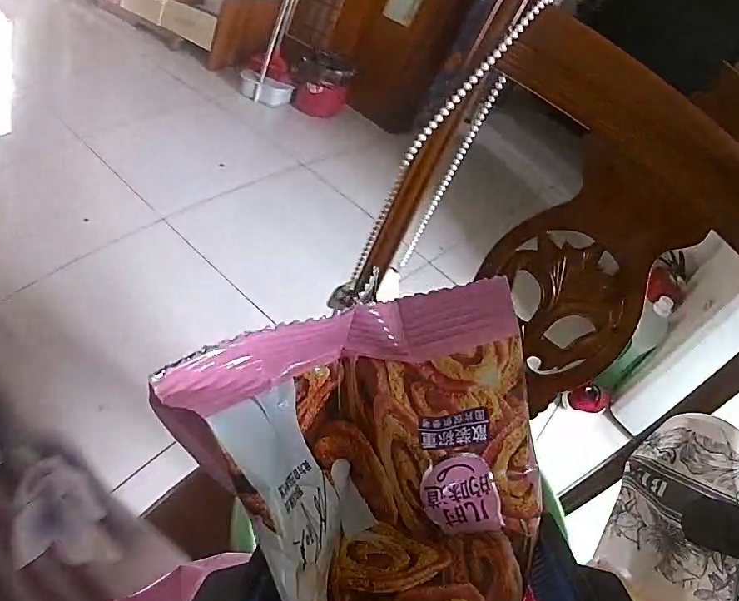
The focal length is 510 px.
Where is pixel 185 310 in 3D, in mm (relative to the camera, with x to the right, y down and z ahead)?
(-448, 10, 1200)

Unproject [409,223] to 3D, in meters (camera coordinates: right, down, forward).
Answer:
(0.038, -0.076, 0.501)

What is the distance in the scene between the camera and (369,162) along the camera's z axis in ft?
6.385

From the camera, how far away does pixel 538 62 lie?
0.392 m

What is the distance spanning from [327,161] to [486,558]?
185.7 centimetres

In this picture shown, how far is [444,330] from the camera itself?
95 millimetres

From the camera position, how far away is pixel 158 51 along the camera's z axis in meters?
2.186

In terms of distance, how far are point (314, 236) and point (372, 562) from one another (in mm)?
1473

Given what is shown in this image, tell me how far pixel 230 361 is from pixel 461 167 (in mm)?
2205

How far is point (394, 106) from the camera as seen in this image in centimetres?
211.4

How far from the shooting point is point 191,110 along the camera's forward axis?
1.856 metres

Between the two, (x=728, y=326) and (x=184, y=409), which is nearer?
(x=184, y=409)

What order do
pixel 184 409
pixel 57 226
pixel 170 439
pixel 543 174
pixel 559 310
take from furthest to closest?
pixel 543 174 → pixel 57 226 → pixel 170 439 → pixel 559 310 → pixel 184 409

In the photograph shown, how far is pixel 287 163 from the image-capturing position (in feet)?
5.802

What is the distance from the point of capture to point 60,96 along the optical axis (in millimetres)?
1727

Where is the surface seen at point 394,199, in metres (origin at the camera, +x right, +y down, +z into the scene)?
(0.023, -0.098, 0.490)

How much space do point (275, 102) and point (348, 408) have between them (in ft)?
7.090

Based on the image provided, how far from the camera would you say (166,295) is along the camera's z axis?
1210mm

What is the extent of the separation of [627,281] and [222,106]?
1887 millimetres

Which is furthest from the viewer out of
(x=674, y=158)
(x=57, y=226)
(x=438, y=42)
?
(x=438, y=42)

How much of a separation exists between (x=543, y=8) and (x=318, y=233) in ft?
3.988

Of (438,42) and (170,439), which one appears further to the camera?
(438,42)
